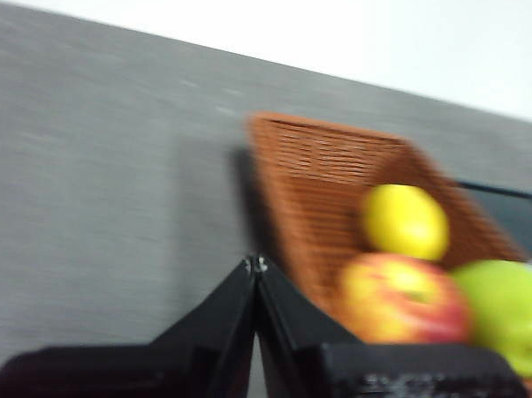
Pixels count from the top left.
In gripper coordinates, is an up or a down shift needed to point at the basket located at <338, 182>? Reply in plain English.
In the gripper's own frame, pointing straight at the basket located at <338, 182> requires the gripper to move down.

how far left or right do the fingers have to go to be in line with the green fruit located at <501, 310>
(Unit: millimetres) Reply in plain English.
I need to move sideways to line up with the green fruit located at <501, 310>, and the move is 135 mm to the right.

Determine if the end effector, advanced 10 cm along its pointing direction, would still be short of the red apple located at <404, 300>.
No

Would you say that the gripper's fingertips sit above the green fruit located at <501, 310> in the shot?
Yes.

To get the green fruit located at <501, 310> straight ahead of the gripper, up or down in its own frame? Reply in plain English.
To aim directly at the green fruit located at <501, 310>, the end effector must shift, in its own frame, down.

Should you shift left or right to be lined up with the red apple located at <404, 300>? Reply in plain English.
With the gripper as reference, the red apple located at <404, 300> sits to the right.

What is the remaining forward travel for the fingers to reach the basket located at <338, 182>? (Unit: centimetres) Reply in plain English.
To be level with the basket located at <338, 182>, the gripper must still advance 29.0 cm.

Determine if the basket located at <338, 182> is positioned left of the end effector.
No

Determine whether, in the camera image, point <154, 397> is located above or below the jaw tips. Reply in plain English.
In the camera image, point <154, 397> is below the jaw tips.

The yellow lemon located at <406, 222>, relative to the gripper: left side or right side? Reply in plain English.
To bring the tool in line with the yellow lemon located at <406, 222>, nudge it right.

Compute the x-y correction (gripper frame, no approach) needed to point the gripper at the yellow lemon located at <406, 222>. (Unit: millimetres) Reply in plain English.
The alignment correction needed for the yellow lemon located at <406, 222> in gripper coordinates is 112 mm to the right and 59 mm down.

